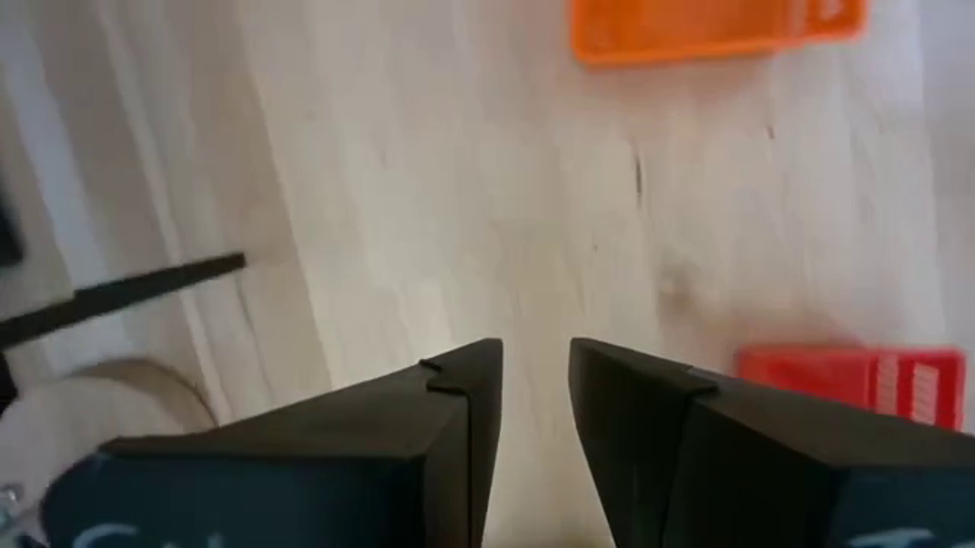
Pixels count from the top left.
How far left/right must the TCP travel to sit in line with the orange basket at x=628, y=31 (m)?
right: 0.078
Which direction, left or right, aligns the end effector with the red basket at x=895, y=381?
right
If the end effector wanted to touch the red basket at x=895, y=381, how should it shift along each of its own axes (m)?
right: 0.251, down: 0.115 and forward: 0.179
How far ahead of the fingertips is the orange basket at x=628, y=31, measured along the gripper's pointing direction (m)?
0.258
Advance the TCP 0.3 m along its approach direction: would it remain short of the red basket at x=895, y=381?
no
